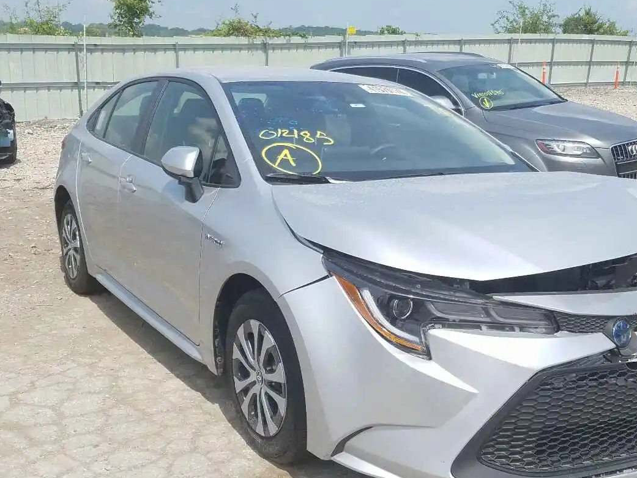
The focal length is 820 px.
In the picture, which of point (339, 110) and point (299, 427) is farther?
point (339, 110)

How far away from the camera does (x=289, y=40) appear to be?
2270 centimetres

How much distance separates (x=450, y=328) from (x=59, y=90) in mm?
17729

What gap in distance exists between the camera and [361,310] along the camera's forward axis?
9.68 ft

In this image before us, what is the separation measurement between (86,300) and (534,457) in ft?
12.8

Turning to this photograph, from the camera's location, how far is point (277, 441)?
3.42 m

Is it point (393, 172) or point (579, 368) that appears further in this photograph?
point (393, 172)

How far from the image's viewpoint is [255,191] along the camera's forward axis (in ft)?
12.0

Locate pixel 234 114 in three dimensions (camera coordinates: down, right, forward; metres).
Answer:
(-0.61, -0.41, 4.09)

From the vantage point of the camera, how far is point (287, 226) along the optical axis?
338cm

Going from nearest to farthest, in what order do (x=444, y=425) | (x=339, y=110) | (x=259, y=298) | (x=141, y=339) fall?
(x=444, y=425), (x=259, y=298), (x=339, y=110), (x=141, y=339)

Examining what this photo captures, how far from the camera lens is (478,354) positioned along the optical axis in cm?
278

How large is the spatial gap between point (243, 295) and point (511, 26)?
48.8m

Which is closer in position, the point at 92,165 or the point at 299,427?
the point at 299,427

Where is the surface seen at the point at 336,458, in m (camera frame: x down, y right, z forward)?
(0.84, 0.07, 3.14)

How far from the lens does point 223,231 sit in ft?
12.2

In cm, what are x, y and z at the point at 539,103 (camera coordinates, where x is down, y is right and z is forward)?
(-158, 256, 946)

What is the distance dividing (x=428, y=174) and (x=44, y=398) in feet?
7.48

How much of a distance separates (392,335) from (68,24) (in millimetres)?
35520

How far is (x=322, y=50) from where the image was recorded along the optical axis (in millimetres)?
23639

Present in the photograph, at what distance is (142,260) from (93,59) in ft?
52.6

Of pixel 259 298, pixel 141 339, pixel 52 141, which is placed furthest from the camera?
pixel 52 141

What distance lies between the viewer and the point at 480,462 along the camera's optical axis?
285 centimetres
